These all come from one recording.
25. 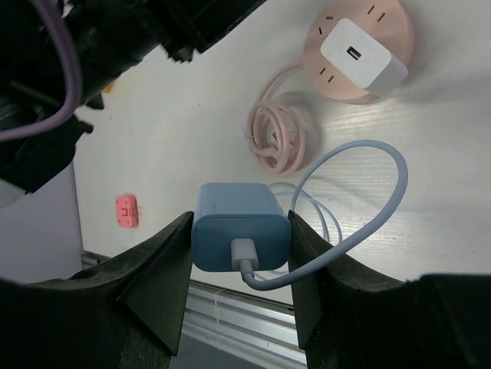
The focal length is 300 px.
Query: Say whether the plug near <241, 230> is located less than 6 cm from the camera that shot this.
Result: No
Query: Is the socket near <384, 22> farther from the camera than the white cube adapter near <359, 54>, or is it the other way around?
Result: It would be the socket.
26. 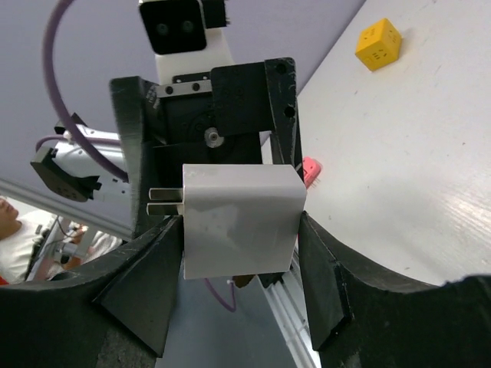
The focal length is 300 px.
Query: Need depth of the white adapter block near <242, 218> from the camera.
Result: The depth is 13.5 cm.
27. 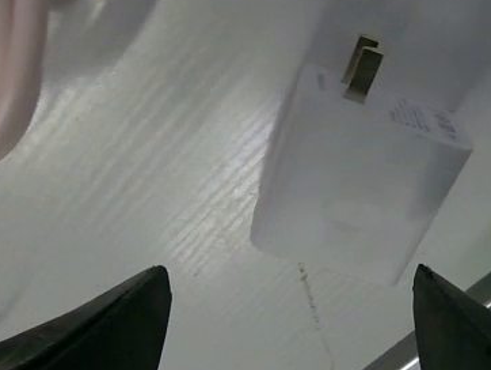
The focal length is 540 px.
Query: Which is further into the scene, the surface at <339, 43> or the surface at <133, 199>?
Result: The surface at <133, 199> sits farther back.
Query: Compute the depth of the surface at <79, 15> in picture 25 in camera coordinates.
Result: It's 21.0 cm away.
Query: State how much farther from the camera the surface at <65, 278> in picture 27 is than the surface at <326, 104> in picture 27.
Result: 8.2 cm farther.
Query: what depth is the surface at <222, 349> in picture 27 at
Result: Maybe 24.3 cm.
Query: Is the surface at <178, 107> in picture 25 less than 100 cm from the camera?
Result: Yes
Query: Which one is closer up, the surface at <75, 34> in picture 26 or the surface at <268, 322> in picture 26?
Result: the surface at <268, 322> in picture 26
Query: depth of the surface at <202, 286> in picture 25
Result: 49.6 cm.
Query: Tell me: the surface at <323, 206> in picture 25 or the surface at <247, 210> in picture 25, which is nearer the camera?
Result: the surface at <247, 210> in picture 25
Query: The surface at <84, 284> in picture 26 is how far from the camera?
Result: The surface at <84, 284> in picture 26 sits about 6.3 cm away.
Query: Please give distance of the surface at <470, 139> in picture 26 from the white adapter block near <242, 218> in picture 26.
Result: Straight line: 38.8 cm.
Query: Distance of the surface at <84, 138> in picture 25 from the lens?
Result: I'd estimate 72.3 cm.
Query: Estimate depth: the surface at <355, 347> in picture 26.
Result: 6.6 cm.
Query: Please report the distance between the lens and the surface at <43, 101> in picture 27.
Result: It's roughly 19.0 cm from the lens.
